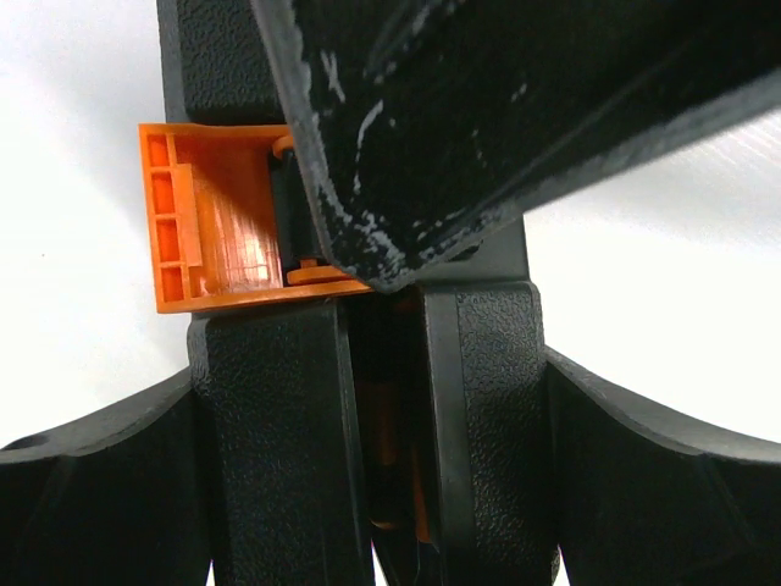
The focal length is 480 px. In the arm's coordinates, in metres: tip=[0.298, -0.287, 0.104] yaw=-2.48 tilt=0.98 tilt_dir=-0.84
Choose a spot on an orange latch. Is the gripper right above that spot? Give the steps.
Orange latch: pixel (214, 226)
Spot straight below the gripper: (388, 353)
Offset right in the image ≈ -0.031 m
Offset up in the image ≈ 0.028 m
Image right, in the arm's axes = (cos(yaw), sin(yaw)) = (cos(-2.48), sin(-2.48)) = (-0.789, -0.614)
Image up, in the arm's axes = (-sin(yaw), cos(yaw)) = (0.614, -0.789)
Move = offset right × image right + offset up × image up = -0.031 × (-0.789, -0.614) + 0.028 × (0.614, -0.789) = (0.042, -0.003) m
Goal = tip + move = (0.298, -0.287) + (0.042, -0.003) = (0.340, -0.290) m
Length of the move = √(0.042² + (-0.003)²) = 0.042 m
Lined up (within 0.02 m)? 0.042 ≥ 0.02, so no
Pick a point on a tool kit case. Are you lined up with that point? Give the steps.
Tool kit case: pixel (262, 440)
Spot straight below the gripper: (388, 353)
Offset right in the image ≈ -0.022 m
Offset up in the image ≈ -0.017 m
Image right, in the arm's axes = (cos(yaw), sin(yaw)) = (cos(-2.48), sin(-2.48)) = (-0.789, -0.614)
Image up, in the arm's axes = (-sin(yaw), cos(yaw)) = (0.614, -0.789)
Move = offset right × image right + offset up × image up = -0.022 × (-0.789, -0.614) + (-0.017) × (0.614, -0.789) = (0.007, 0.027) m
Goal = tip + move = (0.298, -0.287) + (0.007, 0.027) = (0.305, -0.260) m
Length of the move = √(0.007² + 0.027²) = 0.028 m
Lined up (within 0.02 m)? 0.028 ≥ 0.02, so no
